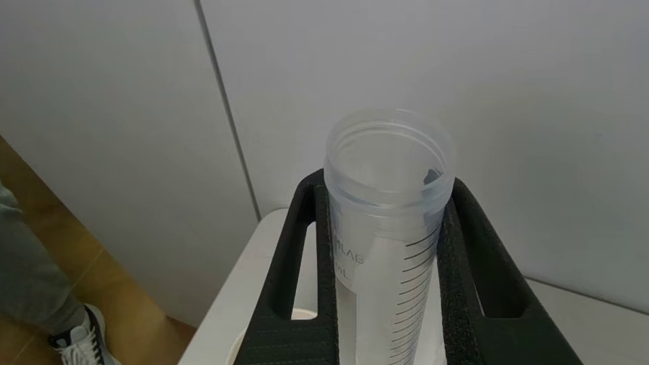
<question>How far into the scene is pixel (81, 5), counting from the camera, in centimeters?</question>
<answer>35.6 centimeters.</answer>
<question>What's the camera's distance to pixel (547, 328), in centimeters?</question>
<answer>7.2 centimeters.</answer>
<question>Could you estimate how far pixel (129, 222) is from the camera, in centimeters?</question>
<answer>73.1 centimeters.</answer>
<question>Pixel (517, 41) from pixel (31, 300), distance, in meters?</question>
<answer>1.060 meters.</answer>
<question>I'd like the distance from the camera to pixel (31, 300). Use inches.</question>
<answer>37.1 inches.</answer>
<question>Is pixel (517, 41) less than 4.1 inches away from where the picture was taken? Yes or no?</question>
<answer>No.</answer>
